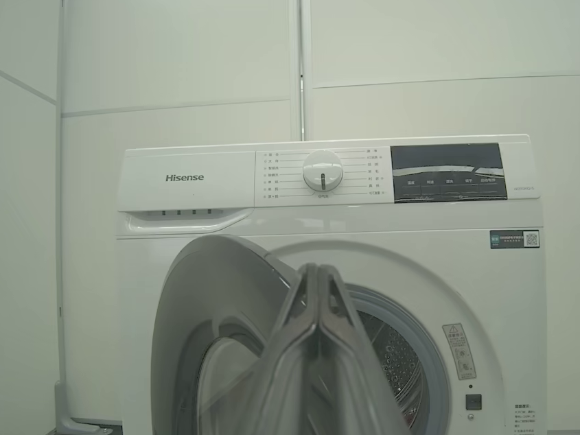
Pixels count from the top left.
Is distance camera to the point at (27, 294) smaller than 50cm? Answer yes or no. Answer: no
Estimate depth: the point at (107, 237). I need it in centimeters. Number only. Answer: 110.1
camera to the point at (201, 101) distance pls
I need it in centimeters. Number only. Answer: 105.0
